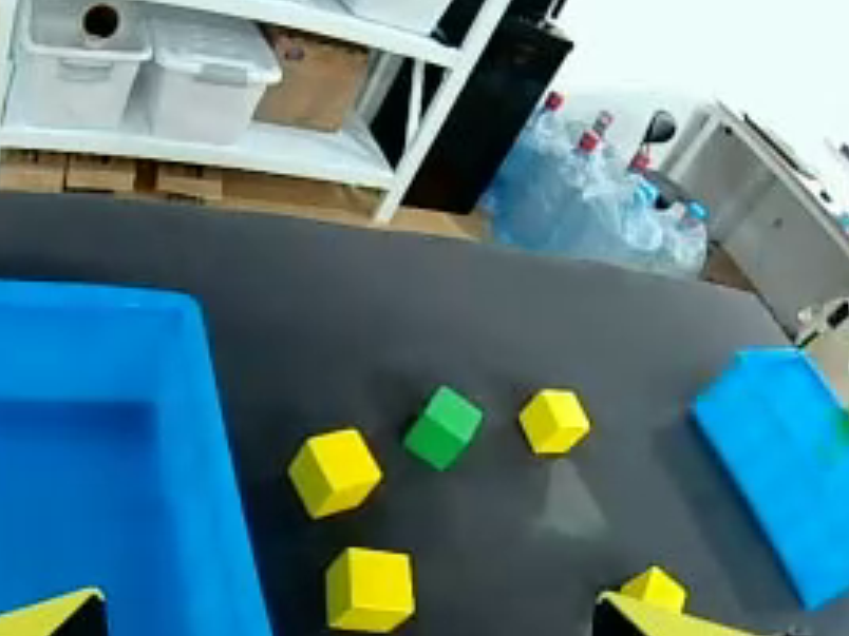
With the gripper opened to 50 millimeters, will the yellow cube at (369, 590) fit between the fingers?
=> Yes
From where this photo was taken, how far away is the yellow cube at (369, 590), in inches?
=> Approx. 11.0 inches
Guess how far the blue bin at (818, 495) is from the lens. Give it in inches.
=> Approx. 16.7 inches
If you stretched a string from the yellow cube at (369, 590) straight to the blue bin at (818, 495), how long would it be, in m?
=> Approx. 0.390 meters
